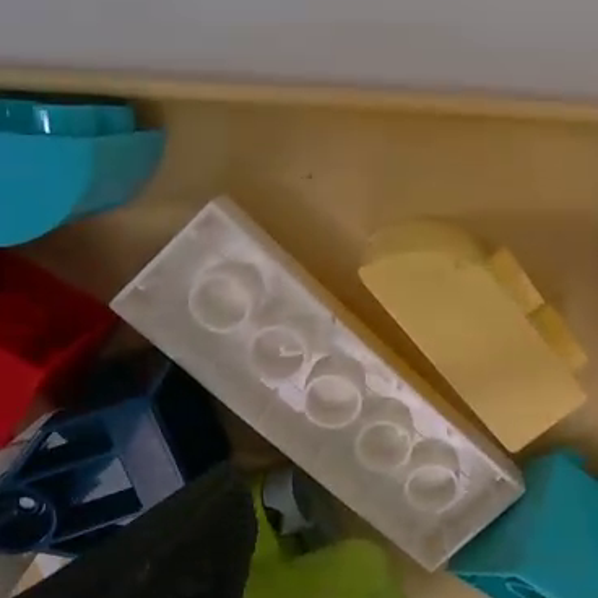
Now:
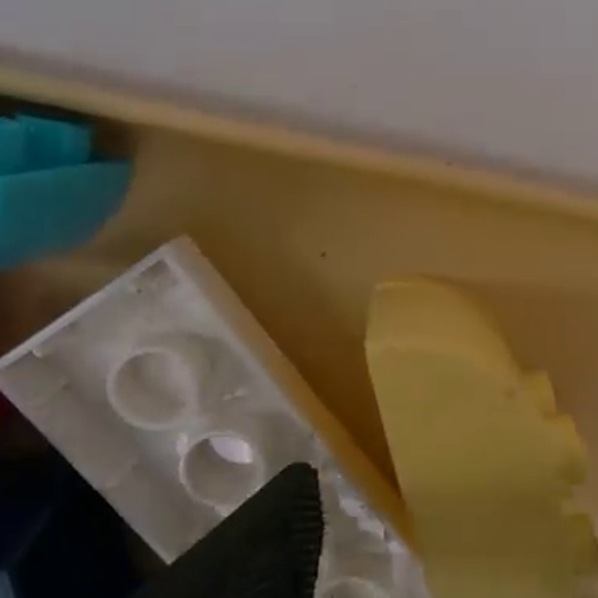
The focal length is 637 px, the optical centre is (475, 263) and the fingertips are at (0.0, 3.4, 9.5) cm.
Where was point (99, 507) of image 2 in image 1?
[199, 391]
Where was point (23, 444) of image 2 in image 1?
[132, 346]
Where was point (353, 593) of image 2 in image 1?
[386, 433]
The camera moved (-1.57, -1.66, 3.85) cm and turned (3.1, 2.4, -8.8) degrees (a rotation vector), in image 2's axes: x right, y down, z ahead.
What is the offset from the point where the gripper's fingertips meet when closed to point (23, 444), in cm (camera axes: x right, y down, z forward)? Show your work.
In image 1: (132, 346)
Lens distortion: small
Without the rotation = (132, 346) rotated by (-3.1, -2.4, 8.8) degrees = (83, 326)
Disparity in y = 326 - 444 = -118 px
Pixels from centre = 326 - 263 = 63 px
Depth = (focal length * move down - pixels from centre * move ahead) / disparity = (637 * (-1.66) - 63 * 3.85) / (-118) = (-1057.42 - 242.55) / (-118) = -1299.97 / (-118) = 11.0 cm
Right of the camera = (x - centre x) * depth / focal length = (23 - 475) * 11.0 / 637 = -7.8 cm
Down from the camera = (y - centre y) * depth / focal length = (444 - 263) * 11.0 / 637 = 3.1 cm
Offset = (right, down, depth) - fingertips = (-7.8, 3.1, 11.0) - (0.0, 3.4, 9.5) = (-7.8, -0.3, 1.5) cm
Between the fingers? no
